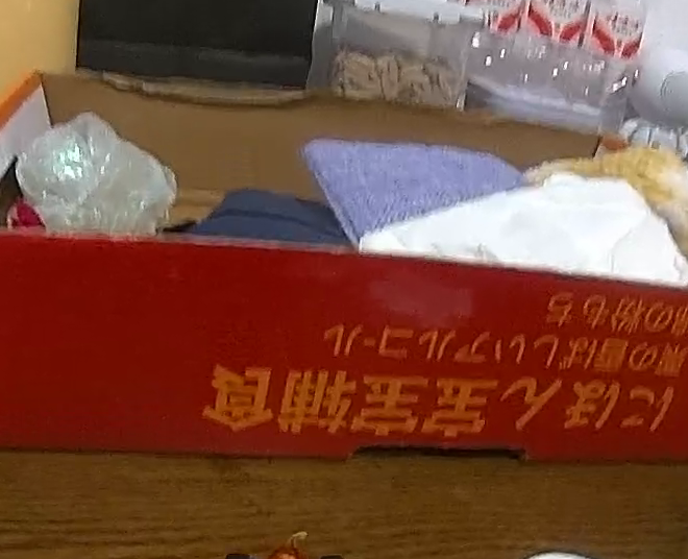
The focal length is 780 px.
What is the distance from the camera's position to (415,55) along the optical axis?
0.569m

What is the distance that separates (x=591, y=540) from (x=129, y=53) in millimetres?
475

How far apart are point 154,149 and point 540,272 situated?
10.02 inches

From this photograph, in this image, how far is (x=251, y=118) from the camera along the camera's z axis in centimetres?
40.6

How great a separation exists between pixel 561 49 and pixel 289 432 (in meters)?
0.557

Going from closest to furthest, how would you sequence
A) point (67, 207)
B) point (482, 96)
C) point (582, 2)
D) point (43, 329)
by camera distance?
point (43, 329), point (67, 207), point (482, 96), point (582, 2)

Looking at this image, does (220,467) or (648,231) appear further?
(648,231)

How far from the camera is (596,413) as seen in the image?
241 mm

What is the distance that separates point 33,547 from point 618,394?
18.1 cm

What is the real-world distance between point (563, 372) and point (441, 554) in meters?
0.068

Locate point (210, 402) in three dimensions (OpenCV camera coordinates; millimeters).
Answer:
(-37, 34, 211)

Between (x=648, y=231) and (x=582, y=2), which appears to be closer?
(x=648, y=231)

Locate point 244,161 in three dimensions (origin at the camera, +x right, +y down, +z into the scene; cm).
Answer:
(-5.3, -6.4, 41.5)

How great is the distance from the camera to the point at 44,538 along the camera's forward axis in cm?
18.0

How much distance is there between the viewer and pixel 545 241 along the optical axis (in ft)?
0.854

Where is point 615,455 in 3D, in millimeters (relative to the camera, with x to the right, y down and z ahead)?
(95, 58, 253)

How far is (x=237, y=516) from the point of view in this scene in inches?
7.96

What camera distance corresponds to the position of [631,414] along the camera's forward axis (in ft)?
0.803

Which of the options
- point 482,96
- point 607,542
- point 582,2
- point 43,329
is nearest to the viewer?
point 43,329

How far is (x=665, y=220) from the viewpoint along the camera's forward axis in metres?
0.283

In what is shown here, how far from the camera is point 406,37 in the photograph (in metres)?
0.559

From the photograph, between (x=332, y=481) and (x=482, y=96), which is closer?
(x=332, y=481)

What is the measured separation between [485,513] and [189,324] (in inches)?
4.05
